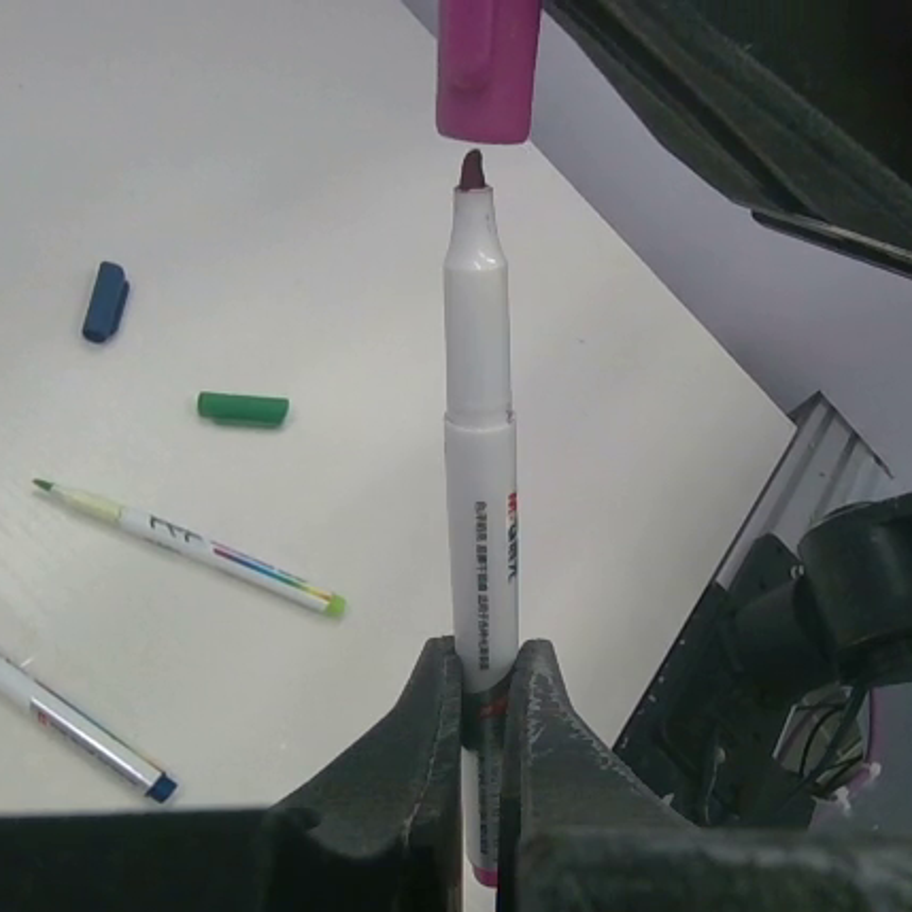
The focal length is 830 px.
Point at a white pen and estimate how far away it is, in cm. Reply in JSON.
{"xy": [481, 426], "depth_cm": 10.8}
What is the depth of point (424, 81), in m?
0.613
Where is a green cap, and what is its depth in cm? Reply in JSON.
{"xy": [243, 407], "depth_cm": 39.3}
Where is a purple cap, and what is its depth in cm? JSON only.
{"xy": [490, 64], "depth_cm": 8.7}
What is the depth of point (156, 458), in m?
0.366
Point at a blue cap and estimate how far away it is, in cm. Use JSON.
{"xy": [109, 300], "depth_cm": 38.0}
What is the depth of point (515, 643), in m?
0.130
